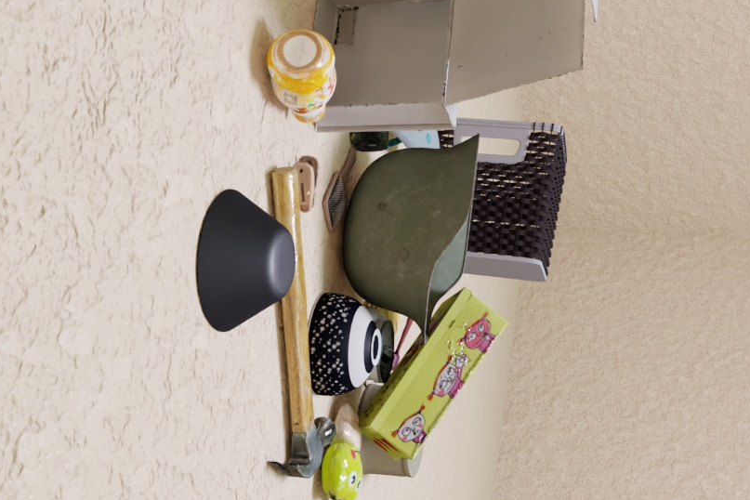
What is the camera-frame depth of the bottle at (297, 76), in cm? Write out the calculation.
Edges: (301, 29), (301, 122)
Real size across the view ≈ 9.0 cm
Size in pixels = 122 - 29 = 93 px
Focal length ≈ 850 px
Depth = focal length × real size / size in pixels = 850 × 9.0 / 93 = 82.3 cm
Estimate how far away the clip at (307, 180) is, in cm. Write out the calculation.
Edges: (302, 156), (310, 210)
Real size across the view ≈ 5.9 cm
Size in pixels = √((310 - 302)² + (210 - 156)²) = 55 px
Depth = focal length × real size / size in pixels = 850 × 5.9 / 55 = 91.2 cm
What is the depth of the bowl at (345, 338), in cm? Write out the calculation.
Edges: (340, 293), (340, 395)
Real size across the view ≈ 11.8 cm
Size in pixels = 395 - 293 = 102 px
Depth = focal length × real size / size in pixels = 850 × 11.8 / 102 = 98.3 cm
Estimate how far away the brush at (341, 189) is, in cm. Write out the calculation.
Edges: (351, 147), (334, 232)
Real size across the view ≈ 10.6 cm
Size in pixels = √((351 - 334)² + (232 - 147)²) = 87 px
Depth = focal length × real size / size in pixels = 850 × 10.6 / 87 = 103.6 cm
